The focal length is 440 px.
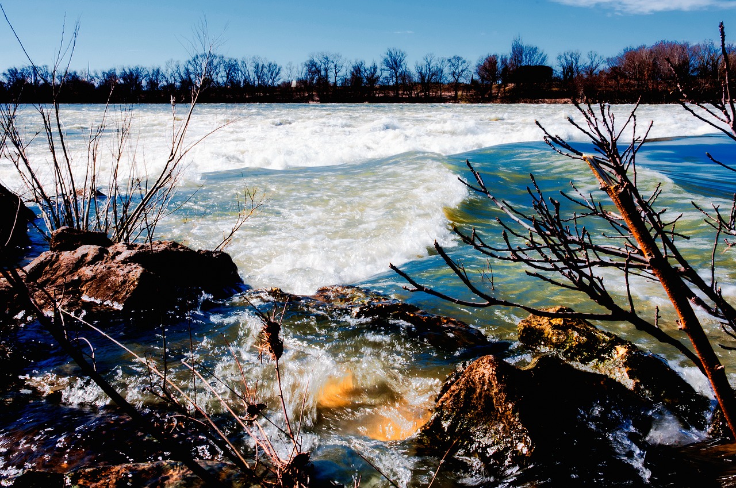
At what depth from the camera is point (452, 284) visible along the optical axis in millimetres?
5383

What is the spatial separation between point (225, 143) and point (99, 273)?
39.5ft

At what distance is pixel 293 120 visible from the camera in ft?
78.6

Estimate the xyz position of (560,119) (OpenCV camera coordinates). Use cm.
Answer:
(1119, -726, 2572)

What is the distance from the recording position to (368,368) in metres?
3.38

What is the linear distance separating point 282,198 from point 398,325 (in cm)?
630

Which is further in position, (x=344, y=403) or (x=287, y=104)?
(x=287, y=104)

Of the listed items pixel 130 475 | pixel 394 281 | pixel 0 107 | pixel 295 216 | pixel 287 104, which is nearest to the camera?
pixel 130 475

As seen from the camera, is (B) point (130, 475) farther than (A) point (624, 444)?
No

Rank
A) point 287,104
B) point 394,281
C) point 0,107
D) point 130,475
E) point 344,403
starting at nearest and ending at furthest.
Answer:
point 130,475, point 344,403, point 0,107, point 394,281, point 287,104

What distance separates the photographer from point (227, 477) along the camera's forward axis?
1.71 metres

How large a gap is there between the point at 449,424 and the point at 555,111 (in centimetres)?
3425

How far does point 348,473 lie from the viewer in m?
2.23

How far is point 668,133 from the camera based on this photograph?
20.3m

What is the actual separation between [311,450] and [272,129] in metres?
18.9

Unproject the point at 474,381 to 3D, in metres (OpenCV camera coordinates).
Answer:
(0.60, 0.78, 2.48)

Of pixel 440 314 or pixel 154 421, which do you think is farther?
pixel 440 314

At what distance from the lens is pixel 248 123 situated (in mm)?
21406

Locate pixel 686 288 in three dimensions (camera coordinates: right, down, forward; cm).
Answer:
(81, 11, 113)

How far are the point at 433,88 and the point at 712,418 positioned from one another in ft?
211

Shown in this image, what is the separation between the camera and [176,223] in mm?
7699

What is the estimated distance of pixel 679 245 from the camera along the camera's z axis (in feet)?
22.3

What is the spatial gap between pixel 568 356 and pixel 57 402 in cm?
333
